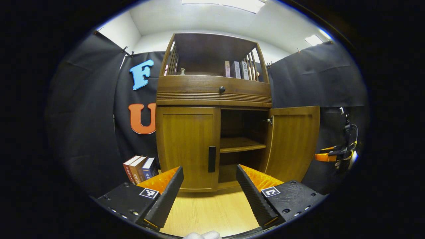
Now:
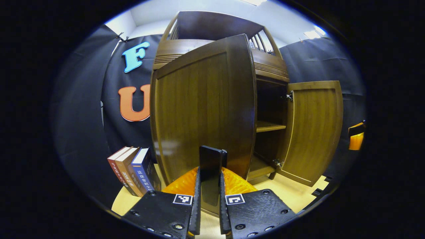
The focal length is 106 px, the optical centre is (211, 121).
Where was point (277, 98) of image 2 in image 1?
[261, 120]
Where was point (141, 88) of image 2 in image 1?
[148, 106]
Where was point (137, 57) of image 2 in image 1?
[143, 75]
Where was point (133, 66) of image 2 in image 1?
[140, 84]
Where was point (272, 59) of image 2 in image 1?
[255, 86]
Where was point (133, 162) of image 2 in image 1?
[143, 167]
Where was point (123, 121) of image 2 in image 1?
[133, 133]
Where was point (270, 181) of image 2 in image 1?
hidden
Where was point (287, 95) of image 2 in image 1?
[268, 119]
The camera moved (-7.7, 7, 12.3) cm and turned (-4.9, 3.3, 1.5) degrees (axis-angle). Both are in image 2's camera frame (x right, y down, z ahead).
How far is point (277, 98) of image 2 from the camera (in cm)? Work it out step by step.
Match in image 1: (261, 120)
Lens distortion: too large to triangulate
Depth by eye: about 43.4 cm
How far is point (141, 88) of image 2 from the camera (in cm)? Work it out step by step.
Match in image 1: (148, 106)
Lens distortion: too large to triangulate
Depth by eye: about 59.4 cm
